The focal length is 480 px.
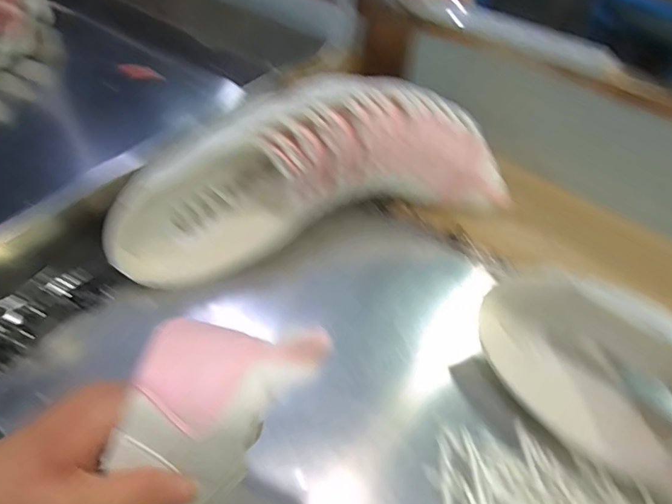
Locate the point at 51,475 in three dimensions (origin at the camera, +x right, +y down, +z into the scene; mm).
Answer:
(-131, 103, 220)

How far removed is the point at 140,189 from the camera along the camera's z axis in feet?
1.733

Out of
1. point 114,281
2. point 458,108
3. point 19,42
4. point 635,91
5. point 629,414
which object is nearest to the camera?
point 629,414

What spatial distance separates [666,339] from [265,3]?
1.678 metres

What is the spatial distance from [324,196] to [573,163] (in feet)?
1.481

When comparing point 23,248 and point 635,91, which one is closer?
point 23,248

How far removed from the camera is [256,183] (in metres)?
0.639

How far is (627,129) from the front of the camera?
74.5 cm

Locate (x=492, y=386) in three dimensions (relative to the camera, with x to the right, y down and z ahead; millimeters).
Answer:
(163, 140, 496)

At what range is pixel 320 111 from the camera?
599mm

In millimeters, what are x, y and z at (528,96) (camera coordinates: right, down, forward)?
(312, -252, 770)

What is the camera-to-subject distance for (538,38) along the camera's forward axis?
0.733 metres

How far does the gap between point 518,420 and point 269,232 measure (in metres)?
0.352

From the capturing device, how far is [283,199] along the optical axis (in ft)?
1.929

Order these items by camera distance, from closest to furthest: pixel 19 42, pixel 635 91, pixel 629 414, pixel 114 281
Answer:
pixel 629 414, pixel 114 281, pixel 635 91, pixel 19 42

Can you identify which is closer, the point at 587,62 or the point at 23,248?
the point at 23,248

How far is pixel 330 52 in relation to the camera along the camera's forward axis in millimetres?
771

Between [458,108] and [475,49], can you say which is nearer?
[458,108]

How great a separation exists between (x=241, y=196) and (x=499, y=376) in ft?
1.257

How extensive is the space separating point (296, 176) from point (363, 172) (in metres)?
0.092

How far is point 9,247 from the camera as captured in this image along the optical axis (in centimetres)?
47.7

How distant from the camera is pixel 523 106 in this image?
0.778 metres

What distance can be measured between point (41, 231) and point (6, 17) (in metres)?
0.640
